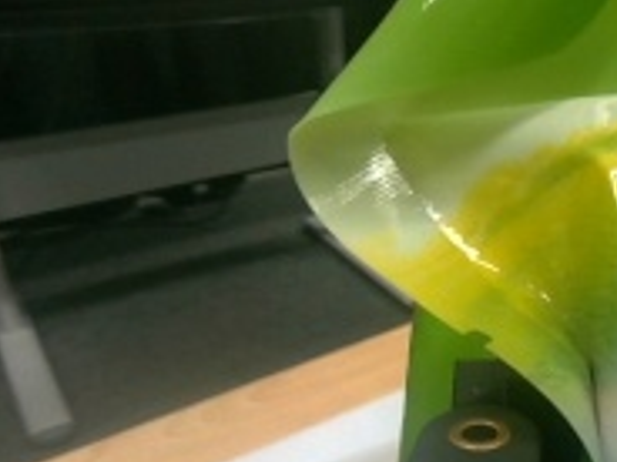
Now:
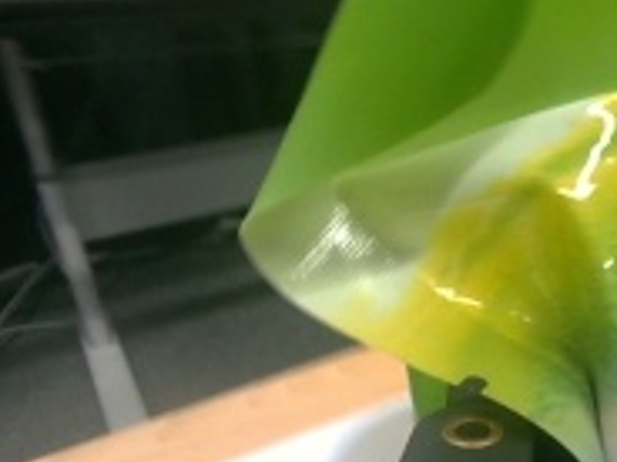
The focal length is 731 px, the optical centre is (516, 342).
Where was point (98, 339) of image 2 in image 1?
[9, 324]
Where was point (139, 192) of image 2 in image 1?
[50, 173]
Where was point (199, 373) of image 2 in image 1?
[117, 358]
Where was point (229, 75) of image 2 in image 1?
[145, 51]
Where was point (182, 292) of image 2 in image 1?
[98, 274]
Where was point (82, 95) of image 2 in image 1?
out of view
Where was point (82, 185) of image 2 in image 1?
out of view
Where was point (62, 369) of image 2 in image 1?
out of view
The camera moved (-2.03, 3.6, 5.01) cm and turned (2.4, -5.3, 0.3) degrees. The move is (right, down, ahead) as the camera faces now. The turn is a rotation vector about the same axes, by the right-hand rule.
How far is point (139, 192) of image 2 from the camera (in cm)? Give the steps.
Same point in image 1: (50, 173)
Lens distortion: small
Corrected for the turn = (50, 173) rotated by (-2.4, 5.3, -0.3) degrees = (143, 215)
Parallax in y = 215 − 192 = 23 px
Pixels from centre = 215 − 342 = -127 px
Depth = (focal length × move down − pixels from centre × move ahead) ÷ parallax = (731 × 3.6 − (-127) × 5.01) ÷ 23 = (2631.6 − (-636.27)) ÷ 23 = 3267.87 ÷ 23 = 142.1 cm
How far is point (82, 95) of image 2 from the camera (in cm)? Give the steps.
Same point in image 1: out of view, so can't triangulate
Depth by eye ≈ 150.6 cm
